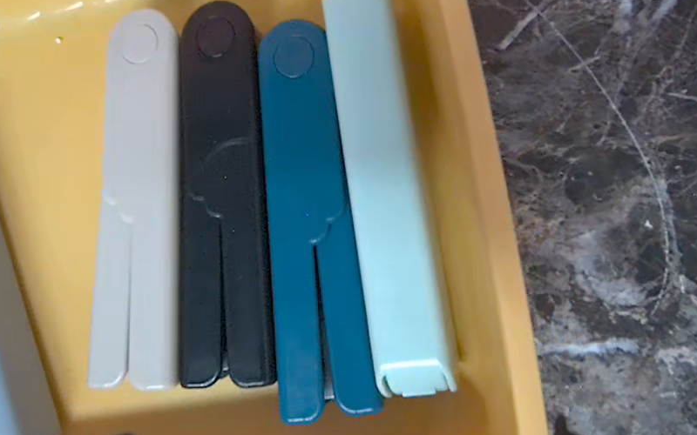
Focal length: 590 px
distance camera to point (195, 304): 23 cm
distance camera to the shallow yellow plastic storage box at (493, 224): 17 cm
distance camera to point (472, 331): 22 cm
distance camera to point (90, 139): 26 cm
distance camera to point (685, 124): 24 cm
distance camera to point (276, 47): 23 cm
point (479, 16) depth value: 25 cm
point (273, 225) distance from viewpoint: 22 cm
